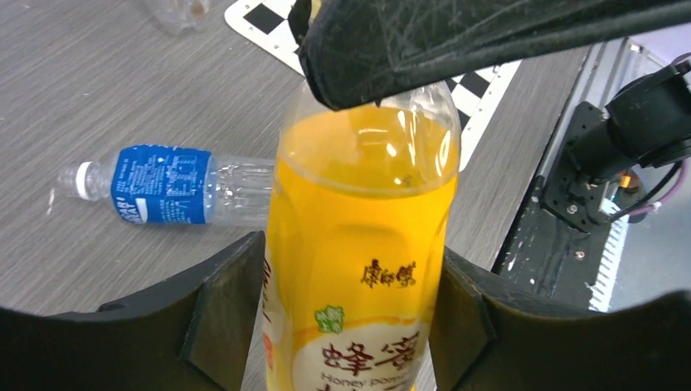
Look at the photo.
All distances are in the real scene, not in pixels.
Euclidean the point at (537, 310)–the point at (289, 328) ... 6.7cm.
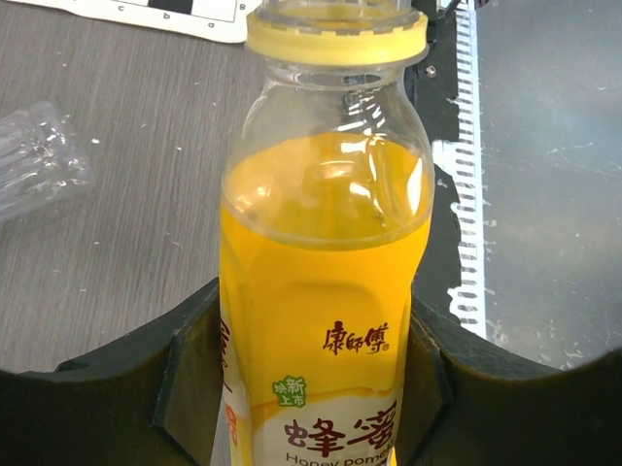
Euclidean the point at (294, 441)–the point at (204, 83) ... 32.1cm.
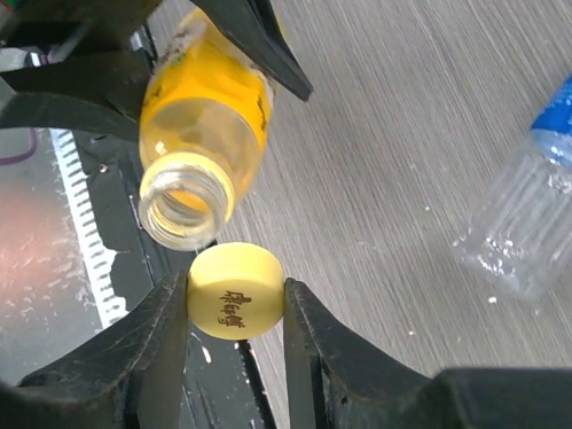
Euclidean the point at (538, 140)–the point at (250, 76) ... 21.5cm.
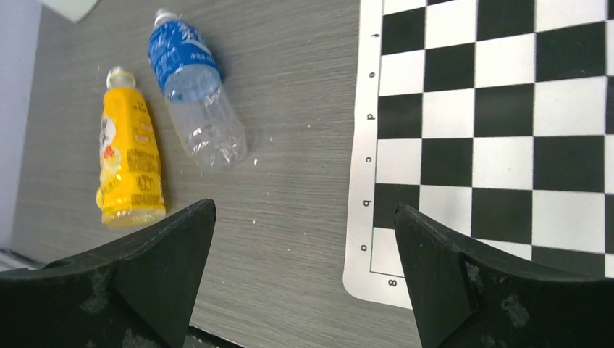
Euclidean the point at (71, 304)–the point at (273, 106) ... 28.1cm.
